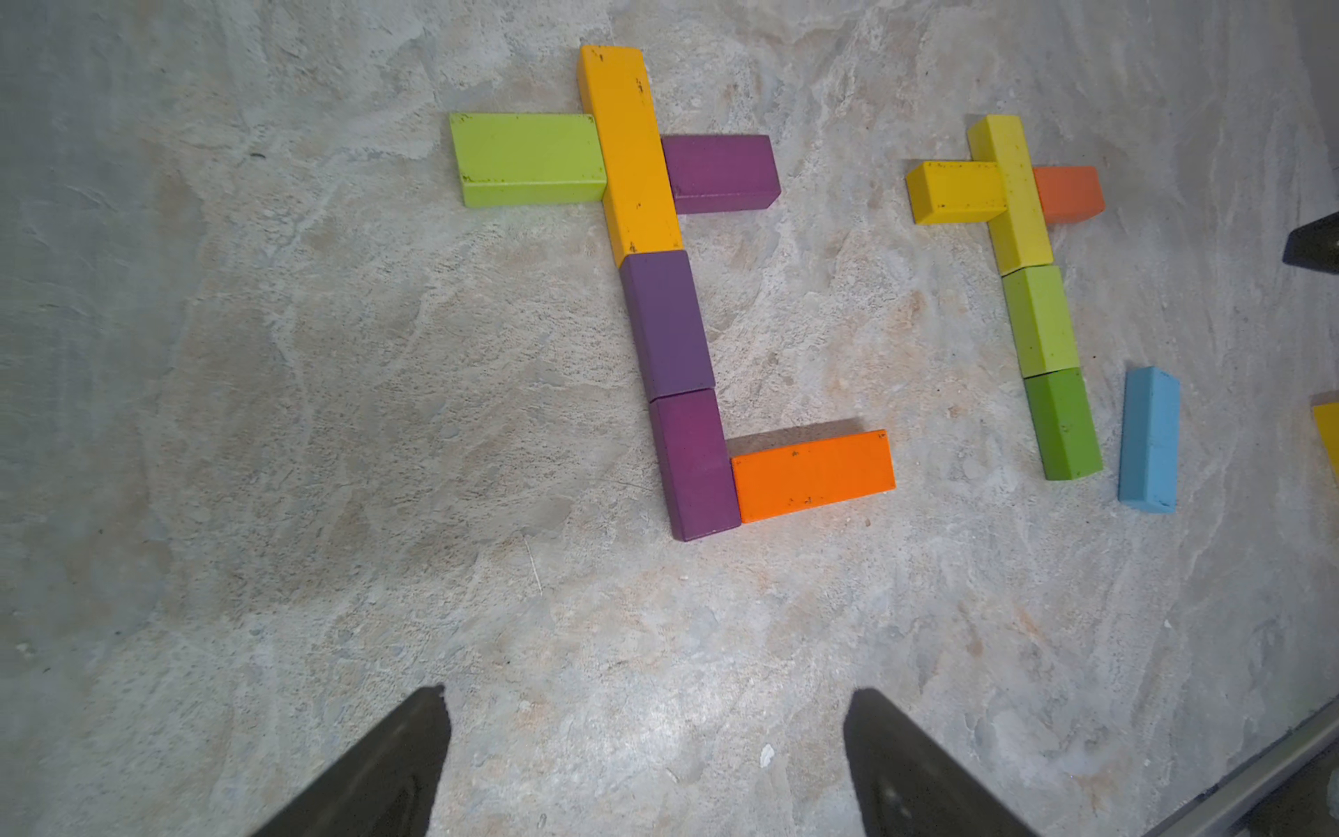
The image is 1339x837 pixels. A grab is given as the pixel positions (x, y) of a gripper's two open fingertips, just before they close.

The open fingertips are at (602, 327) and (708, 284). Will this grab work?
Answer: Yes

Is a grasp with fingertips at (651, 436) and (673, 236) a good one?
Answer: No

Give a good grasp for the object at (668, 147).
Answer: [[607, 338], [711, 298]]

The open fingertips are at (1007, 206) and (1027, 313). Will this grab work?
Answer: No

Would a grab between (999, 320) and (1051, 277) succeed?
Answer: Yes

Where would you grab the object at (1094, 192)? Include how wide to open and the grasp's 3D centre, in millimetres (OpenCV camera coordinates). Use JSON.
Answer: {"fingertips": [[987, 317], [1069, 304]], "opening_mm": 74, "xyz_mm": [231, -74, 285]}

